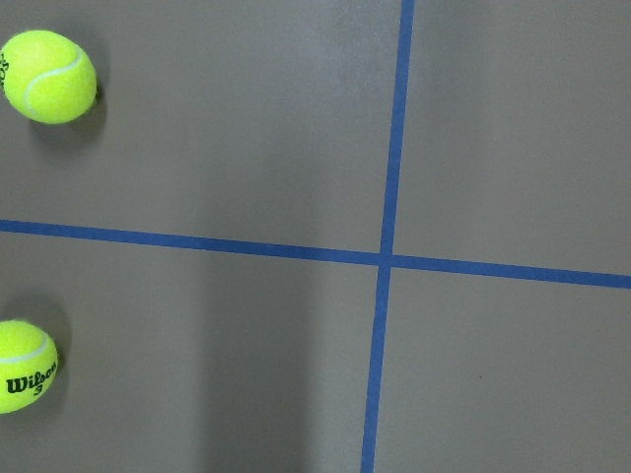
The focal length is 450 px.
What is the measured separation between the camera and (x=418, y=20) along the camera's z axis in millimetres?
369

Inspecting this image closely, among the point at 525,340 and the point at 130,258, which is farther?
the point at 130,258

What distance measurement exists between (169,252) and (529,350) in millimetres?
302

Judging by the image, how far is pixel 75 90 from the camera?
343 mm

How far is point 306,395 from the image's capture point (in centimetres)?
37.0

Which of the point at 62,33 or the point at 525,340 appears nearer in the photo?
the point at 525,340

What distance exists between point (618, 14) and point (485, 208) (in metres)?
0.19

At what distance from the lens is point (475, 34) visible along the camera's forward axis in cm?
36.5

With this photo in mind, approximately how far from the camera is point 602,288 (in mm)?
355

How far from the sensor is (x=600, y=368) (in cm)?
35.4

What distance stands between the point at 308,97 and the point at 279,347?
20.7 cm

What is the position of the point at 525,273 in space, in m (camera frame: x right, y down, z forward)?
(0.165, 0.031, 0.359)

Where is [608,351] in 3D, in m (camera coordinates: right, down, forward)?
(0.229, 0.091, 0.353)

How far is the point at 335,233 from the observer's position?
0.37 metres

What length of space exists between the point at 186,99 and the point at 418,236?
224 millimetres

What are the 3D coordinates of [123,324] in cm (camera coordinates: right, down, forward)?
(-16.1, 7.6, 38.2)

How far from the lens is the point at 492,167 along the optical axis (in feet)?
1.19

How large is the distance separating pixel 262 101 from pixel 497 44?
19.5 cm

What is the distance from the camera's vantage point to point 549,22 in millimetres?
361

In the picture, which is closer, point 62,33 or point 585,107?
point 585,107

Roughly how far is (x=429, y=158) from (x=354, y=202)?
0.229 ft
